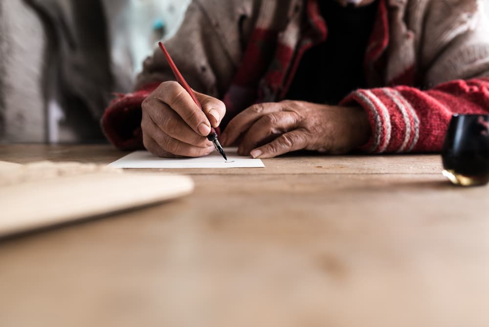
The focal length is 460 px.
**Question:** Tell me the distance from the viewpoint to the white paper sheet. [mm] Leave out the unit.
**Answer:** 478

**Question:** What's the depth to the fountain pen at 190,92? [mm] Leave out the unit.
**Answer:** 499

